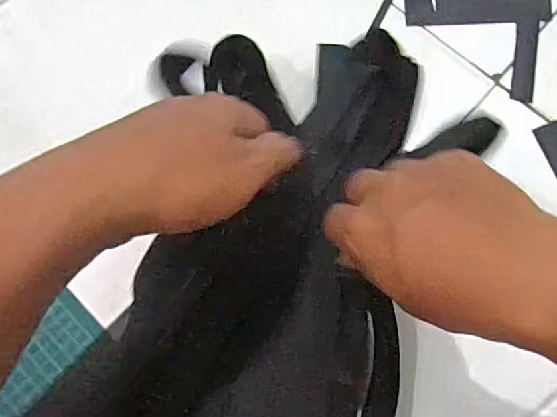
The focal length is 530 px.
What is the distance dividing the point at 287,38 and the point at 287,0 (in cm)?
4.1

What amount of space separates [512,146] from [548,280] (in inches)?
10.27

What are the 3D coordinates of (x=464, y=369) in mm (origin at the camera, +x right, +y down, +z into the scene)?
(144, 126, 393)

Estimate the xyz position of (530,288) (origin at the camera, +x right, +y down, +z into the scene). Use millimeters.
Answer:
(102, 33, 199)

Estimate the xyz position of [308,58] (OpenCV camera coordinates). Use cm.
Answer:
(3.0, -13.7, 48.9)

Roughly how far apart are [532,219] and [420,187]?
54 mm

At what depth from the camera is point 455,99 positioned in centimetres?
44.2

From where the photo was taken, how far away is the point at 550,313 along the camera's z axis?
0.639 ft

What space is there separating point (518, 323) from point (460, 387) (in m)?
0.22

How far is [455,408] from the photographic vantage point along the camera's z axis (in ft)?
1.28

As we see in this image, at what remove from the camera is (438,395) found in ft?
1.30

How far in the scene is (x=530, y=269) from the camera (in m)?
0.20

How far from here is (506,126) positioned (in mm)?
429

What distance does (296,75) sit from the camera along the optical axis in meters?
0.49

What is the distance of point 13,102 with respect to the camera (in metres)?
0.54

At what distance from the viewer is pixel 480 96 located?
1.457 feet
